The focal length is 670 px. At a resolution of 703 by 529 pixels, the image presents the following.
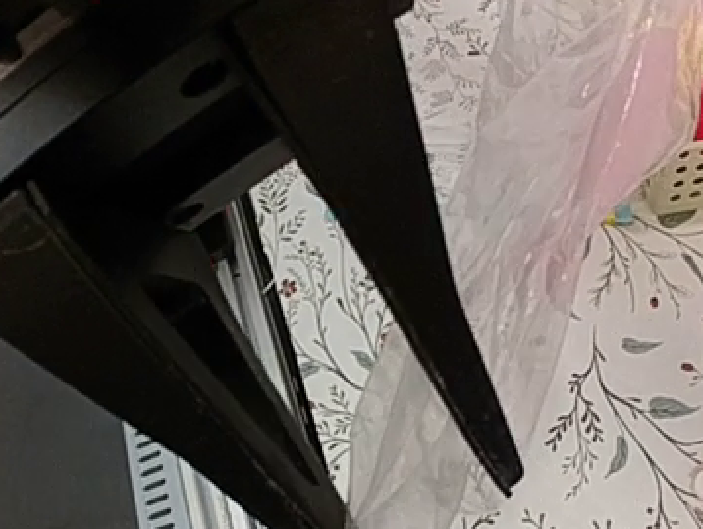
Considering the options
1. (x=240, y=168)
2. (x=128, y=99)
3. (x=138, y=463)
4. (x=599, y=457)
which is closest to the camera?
(x=128, y=99)

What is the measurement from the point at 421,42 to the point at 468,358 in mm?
556

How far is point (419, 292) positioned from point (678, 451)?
33.8 cm

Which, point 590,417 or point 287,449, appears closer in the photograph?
point 287,449

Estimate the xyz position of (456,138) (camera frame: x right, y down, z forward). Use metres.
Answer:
(0.084, -0.101, 0.526)

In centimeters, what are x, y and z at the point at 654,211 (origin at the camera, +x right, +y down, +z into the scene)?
(21.1, -3.9, 43.4)

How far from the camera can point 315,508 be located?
0.099m

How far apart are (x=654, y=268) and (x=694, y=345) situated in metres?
0.060

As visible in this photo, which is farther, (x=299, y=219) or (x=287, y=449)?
(x=299, y=219)

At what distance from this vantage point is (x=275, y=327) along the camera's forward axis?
1.564 ft

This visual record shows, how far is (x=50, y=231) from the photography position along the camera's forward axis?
0.081m

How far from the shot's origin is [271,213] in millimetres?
535

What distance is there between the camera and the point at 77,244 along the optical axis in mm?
83

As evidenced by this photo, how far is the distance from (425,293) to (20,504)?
48.6 centimetres

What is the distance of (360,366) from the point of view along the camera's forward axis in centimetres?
44.1

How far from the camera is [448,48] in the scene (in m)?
0.587

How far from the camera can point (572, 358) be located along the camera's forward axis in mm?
404

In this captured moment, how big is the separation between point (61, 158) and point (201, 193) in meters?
0.043

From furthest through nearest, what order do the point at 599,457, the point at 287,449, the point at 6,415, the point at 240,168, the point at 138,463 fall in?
1. the point at 6,415
2. the point at 138,463
3. the point at 599,457
4. the point at 240,168
5. the point at 287,449

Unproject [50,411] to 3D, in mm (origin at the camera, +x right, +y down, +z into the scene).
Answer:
(-243, 116, 492)

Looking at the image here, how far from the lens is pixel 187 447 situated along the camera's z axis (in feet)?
0.305

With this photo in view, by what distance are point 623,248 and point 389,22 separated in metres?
0.397

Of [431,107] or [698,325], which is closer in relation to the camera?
[698,325]
